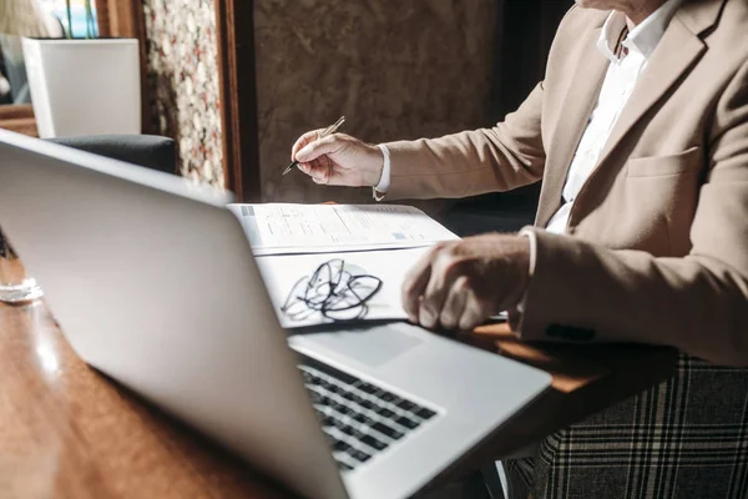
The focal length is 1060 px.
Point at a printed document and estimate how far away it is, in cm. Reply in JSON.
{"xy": [335, 228], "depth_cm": 131.1}
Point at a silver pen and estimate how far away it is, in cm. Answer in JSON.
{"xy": [321, 136], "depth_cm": 148.8}
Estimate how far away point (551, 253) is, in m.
1.015
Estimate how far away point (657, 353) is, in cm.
102.1
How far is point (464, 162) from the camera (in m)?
1.573
